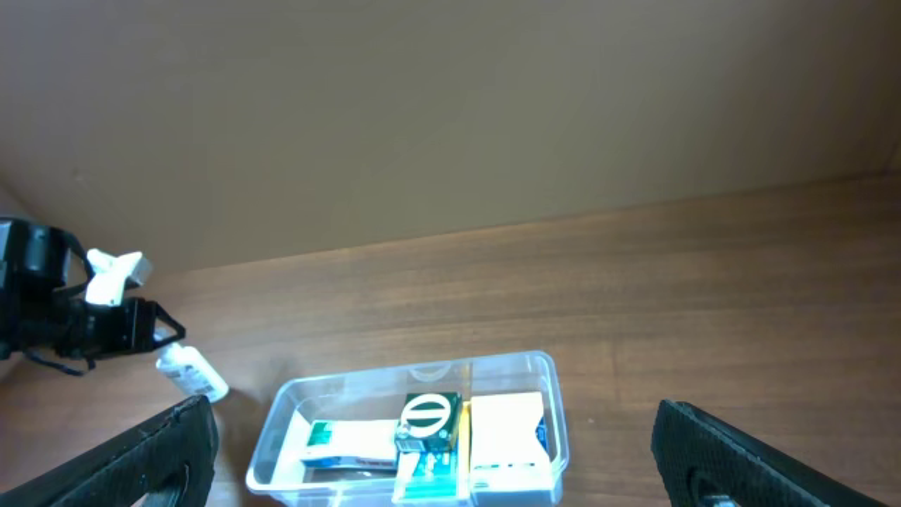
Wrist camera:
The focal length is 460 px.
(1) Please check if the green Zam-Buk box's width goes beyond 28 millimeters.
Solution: Yes.
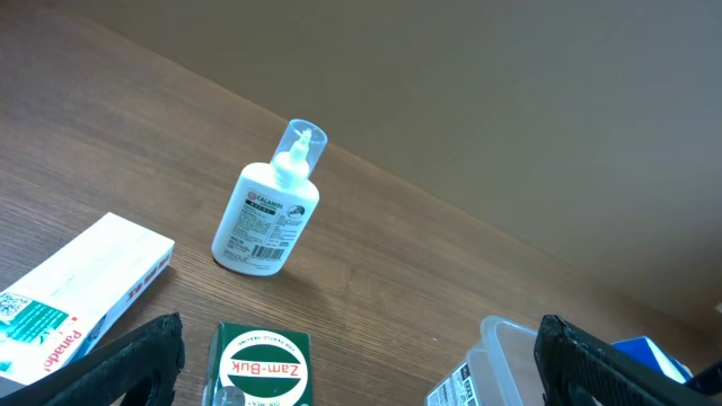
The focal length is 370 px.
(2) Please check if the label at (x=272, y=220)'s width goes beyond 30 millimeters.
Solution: Yes.
